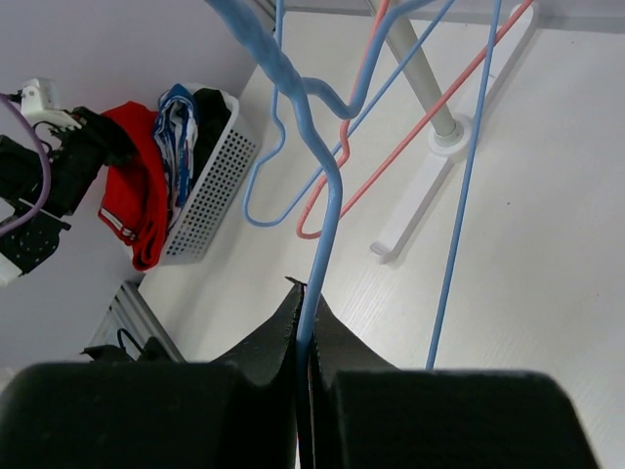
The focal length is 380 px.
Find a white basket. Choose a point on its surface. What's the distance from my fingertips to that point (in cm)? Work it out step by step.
Where the fingertips would meet: at (302, 289), depth ≈ 14.9 cm
White basket: at (237, 147), depth ≈ 68.5 cm
Ahead = object depth - fingertip depth = 68.5 - 14.9 = 53.6 cm
Right of the fingertips ≈ -13.0 cm
Down from the fingertips ≈ -18.2 cm
Distance = √(ahead² + right² + down²) = √(53.6² + (-13.0)² + (-18.2)²) = 58.1 cm
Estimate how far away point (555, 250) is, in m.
0.400
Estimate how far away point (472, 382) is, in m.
0.033
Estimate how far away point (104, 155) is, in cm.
56.1
